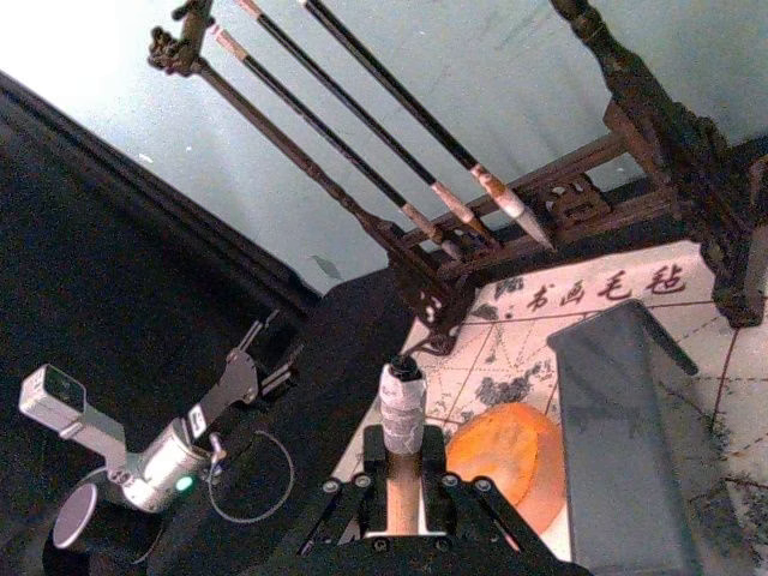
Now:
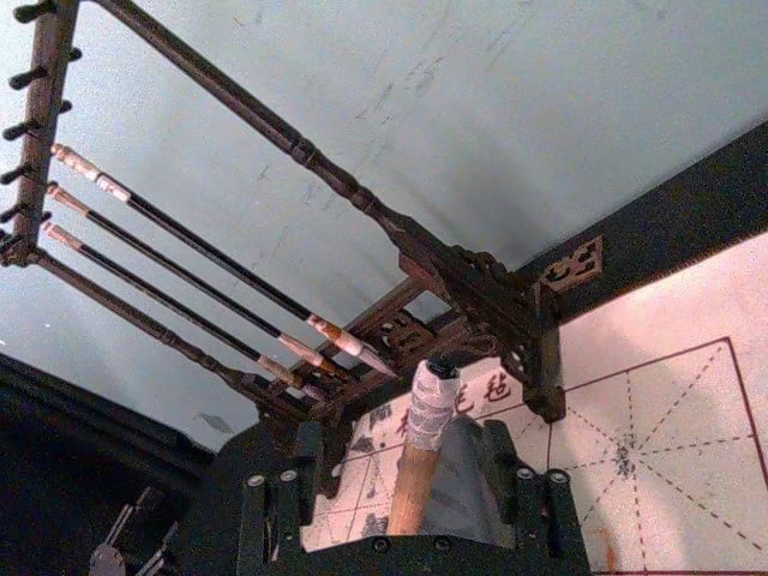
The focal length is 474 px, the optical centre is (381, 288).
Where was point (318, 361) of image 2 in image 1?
[468, 218]
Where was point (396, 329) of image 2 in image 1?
[568, 195]
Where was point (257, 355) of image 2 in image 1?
[403, 202]
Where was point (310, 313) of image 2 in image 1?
[476, 163]
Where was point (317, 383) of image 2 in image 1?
[457, 241]
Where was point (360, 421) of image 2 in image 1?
[484, 289]
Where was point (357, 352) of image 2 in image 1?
[517, 213]
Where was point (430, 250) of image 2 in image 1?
[652, 102]
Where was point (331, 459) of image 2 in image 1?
[450, 320]
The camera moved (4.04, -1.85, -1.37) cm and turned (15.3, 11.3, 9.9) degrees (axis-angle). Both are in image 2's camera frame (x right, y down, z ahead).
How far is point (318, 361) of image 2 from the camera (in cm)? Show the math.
Match in image 1: (468, 218)
Lens distortion: small
Without the rotation = (468, 218) rotated by (-15.3, -11.3, -9.9) degrees = (371, 340)
Shift in x = 371 - 318 = 53 px
Pixels from centre = 371 - 381 = -10 px
Depth = (focal length * move right - pixels from centre * move ahead) / shift = (474 * 4.04 - (-10) * (-1.37)) / 53 = (1914.96 - 13.7) / 53 = 1901.26 / 53 = 35.9 cm
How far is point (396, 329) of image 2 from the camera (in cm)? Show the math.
Match in image 1: (568, 195)
Lens distortion: small
Without the rotation = (568, 195) rotated by (-15.3, -11.3, -9.9) degrees = (457, 303)
Shift in x = 457 - 396 = 61 px
Pixels from centre = 457 - 381 = 76 px
Depth = (focal length * move right - pixels from centre * move ahead) / shift = (474 * 4.04 - 76 * (-1.37)) / 61 = (1914.96 - (-104.12)) / 61 = 2019.08 / 61 = 33.1 cm
